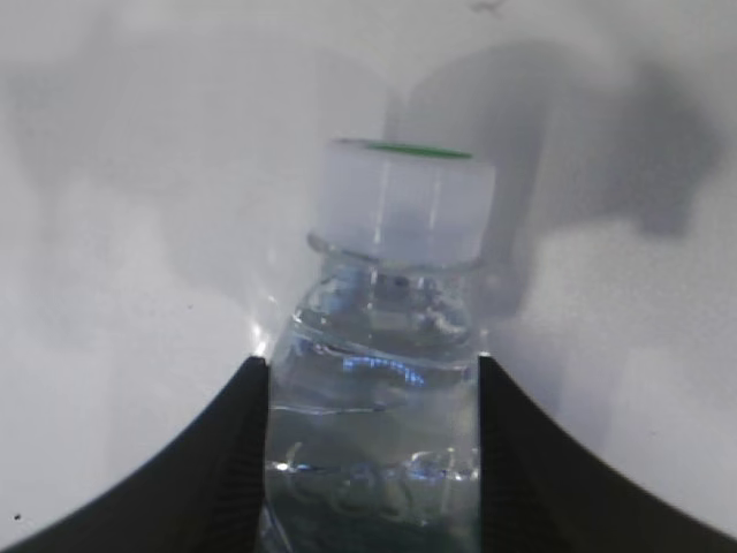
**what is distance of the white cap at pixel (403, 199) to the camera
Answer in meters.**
Looks like 0.13 meters.

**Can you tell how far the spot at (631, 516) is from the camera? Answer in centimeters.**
Approximately 7 centimeters.

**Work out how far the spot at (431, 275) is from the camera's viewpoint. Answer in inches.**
Around 5 inches.

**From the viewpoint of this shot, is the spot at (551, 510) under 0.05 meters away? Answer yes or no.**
no

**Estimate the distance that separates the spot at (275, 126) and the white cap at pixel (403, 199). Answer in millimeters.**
Around 34 millimeters, point to point.

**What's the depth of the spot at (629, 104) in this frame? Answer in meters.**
Somewhere near 0.12 meters.

